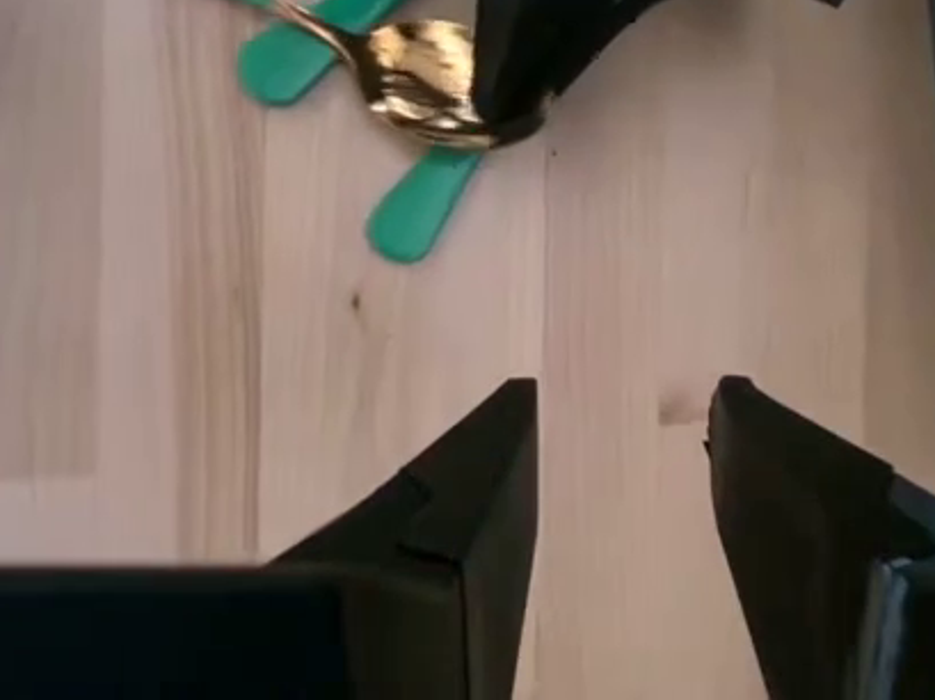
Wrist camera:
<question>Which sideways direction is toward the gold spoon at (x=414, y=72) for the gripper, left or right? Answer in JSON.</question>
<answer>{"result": "left"}</answer>
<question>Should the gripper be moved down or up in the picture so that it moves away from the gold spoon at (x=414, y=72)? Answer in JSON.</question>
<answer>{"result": "down"}</answer>
